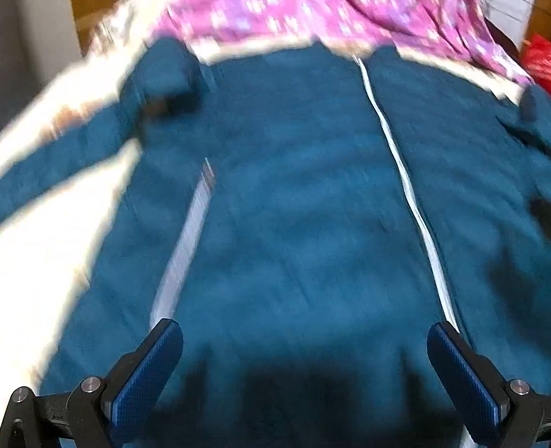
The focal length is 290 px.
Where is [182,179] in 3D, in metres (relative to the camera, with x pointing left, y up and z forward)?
(0.085, 0.041, 0.257)

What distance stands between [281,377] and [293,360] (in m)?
0.012

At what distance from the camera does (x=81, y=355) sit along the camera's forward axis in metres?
0.145

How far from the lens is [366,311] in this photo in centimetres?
16.4

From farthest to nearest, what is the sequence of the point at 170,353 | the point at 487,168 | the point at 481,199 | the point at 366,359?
the point at 487,168 > the point at 481,199 > the point at 366,359 > the point at 170,353

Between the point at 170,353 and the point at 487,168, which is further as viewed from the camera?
the point at 487,168

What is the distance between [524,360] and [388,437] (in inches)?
4.10

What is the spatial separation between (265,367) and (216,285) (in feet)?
0.201

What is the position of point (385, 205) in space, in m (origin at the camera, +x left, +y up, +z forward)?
(-0.090, 0.016, 0.230)

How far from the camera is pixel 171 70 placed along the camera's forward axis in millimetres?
296

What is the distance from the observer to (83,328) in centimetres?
15.9

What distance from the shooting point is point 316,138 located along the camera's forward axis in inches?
11.23

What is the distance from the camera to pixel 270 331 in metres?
0.161

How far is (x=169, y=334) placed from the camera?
9.8 centimetres

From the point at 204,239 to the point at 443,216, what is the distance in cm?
19.1

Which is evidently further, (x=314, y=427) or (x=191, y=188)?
(x=191, y=188)

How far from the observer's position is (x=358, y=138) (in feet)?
0.949

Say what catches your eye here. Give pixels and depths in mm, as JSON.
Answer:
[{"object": "teal quilted jacket", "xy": [299, 228], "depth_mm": 210}]
